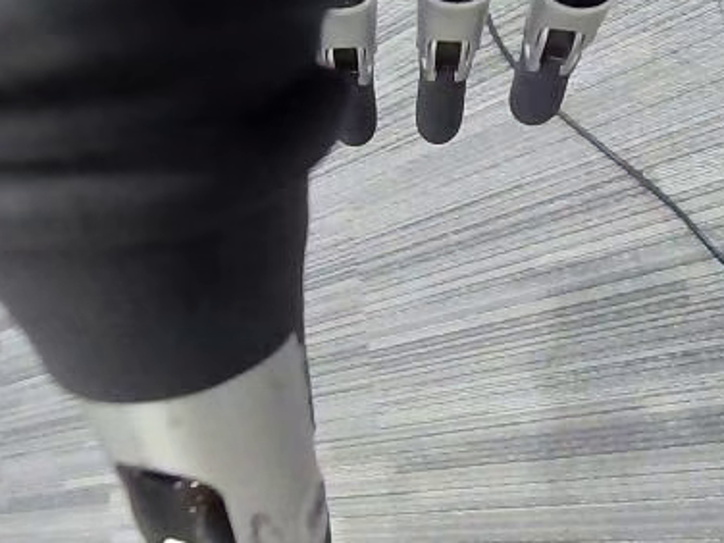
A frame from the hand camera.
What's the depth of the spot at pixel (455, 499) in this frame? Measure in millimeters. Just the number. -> 590
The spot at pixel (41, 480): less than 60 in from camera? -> Yes
